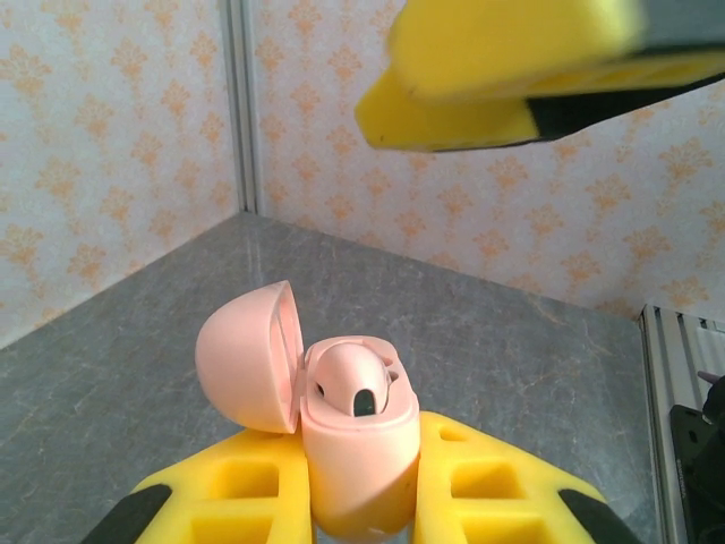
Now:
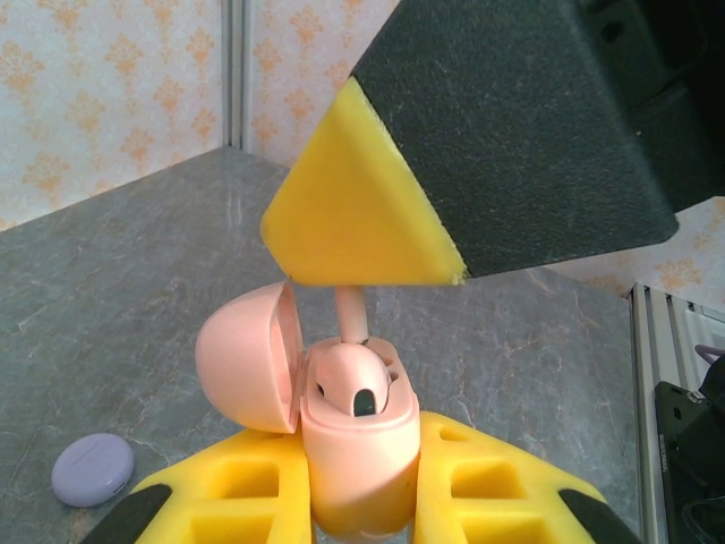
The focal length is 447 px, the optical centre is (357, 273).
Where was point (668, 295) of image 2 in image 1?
[679, 313]
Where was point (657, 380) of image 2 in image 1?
[672, 404]
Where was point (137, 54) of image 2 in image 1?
[157, 146]
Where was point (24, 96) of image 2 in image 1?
[65, 200]
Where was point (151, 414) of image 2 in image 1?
hidden
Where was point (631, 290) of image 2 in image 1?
[641, 312]
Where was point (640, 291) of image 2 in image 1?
[650, 313]
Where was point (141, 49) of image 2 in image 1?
[160, 140]
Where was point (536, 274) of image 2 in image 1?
[544, 307]
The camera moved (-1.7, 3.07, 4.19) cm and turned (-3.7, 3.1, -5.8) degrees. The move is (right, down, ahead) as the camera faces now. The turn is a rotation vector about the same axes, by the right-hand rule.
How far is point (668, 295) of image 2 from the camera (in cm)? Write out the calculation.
In image 1: (679, 313)
Lens distortion: small
Without the rotation = (679, 313) rotated by (3.7, -3.1, 5.8) degrees = (638, 313)
Parallax in x = 638 - 668 = -30 px
Pixels from centre = 638 - 357 = 281 px
Depth = (focal length · move right - pixels from centre · move ahead) / parallax = (447 · (-1.7) - 281 · 4.19) / (-30) = (-759.9 - 1177.39) / (-30) = -1937.29 / (-30) = 64.6 cm
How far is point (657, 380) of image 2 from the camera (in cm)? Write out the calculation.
In image 1: (672, 404)
Lens distortion: small
Without the rotation = (672, 404) rotated by (3.7, -3.1, 5.8) degrees = (619, 397)
Parallax in x = 619 - 657 = -38 px
Pixels from centre = 619 - 357 = 262 px
Depth = (focal length · move right - pixels from centre · move ahead) / parallax = (447 · (-1.7) - 262 · 4.19) / (-38) = (-759.9 - 1097.78) / (-38) = -1857.68 / (-38) = 48.9 cm
